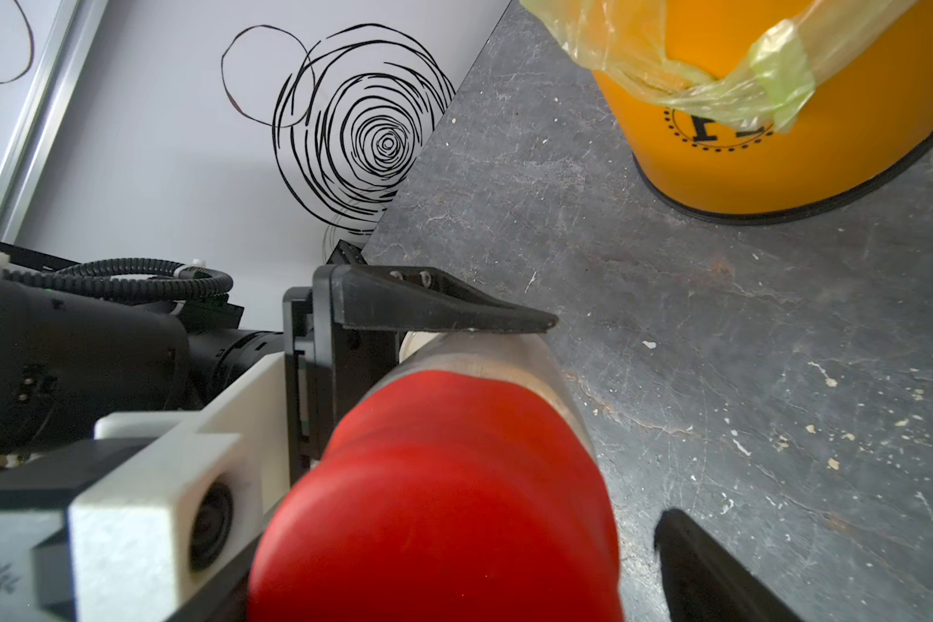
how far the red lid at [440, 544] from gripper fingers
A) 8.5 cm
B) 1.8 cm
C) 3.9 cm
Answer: C
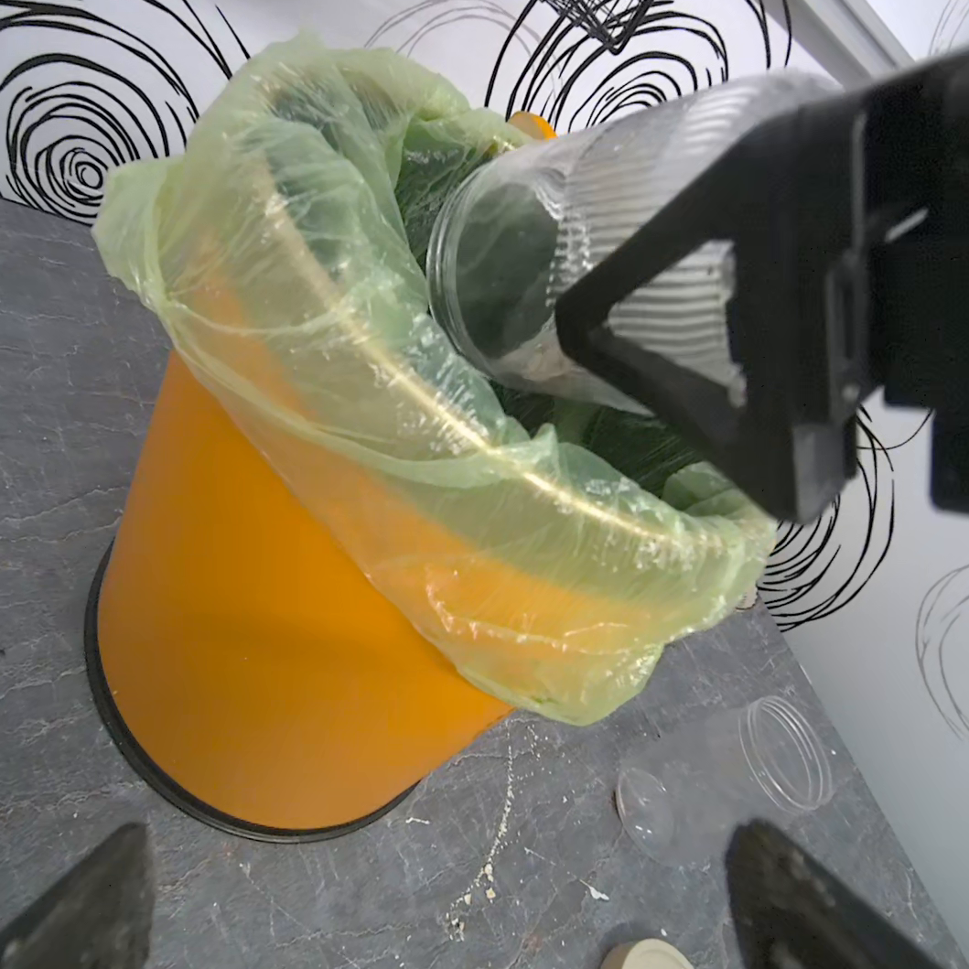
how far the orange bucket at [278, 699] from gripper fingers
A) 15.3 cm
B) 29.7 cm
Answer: A
